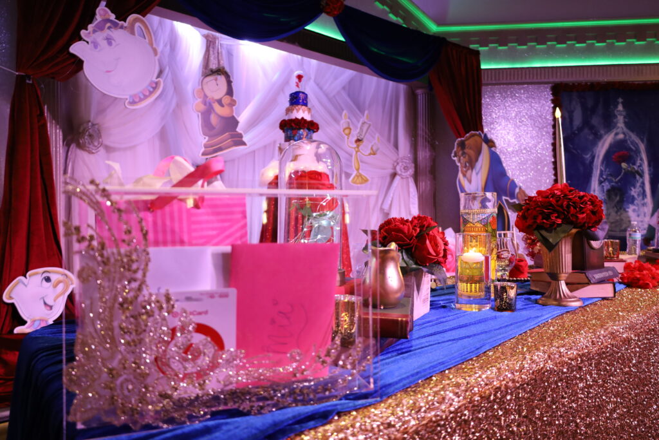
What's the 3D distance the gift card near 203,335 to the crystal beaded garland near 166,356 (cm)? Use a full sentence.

The distance from the gift card near 203,335 to the crystal beaded garland near 166,356 is 4.8 cm.

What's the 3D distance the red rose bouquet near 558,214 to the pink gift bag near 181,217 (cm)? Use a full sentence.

The distance from the red rose bouquet near 558,214 to the pink gift bag near 181,217 is 95.3 cm.

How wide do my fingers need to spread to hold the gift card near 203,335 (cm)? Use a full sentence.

For the gift card near 203,335, the width is 8.6 cm.

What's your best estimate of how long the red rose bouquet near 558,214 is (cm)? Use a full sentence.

The overall length of the red rose bouquet near 558,214 works out to 20.8 cm.

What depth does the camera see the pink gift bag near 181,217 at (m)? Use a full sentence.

The pink gift bag near 181,217 is at a depth of 0.647 m.

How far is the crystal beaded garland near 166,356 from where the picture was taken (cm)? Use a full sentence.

Relative to the camera, the crystal beaded garland near 166,356 sits at a depth of 62.7 cm.

